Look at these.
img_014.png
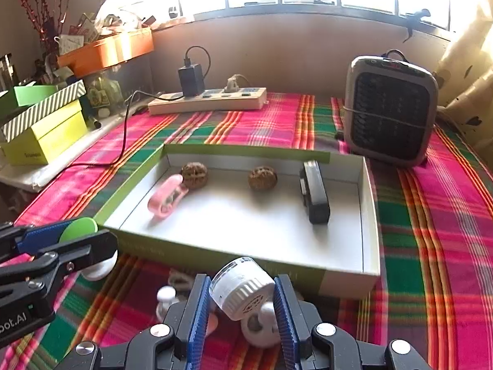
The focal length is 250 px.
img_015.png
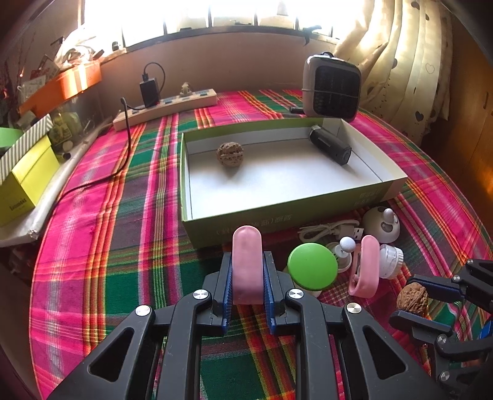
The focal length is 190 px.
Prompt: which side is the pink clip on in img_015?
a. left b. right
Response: b

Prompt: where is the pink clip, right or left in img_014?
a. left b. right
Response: a

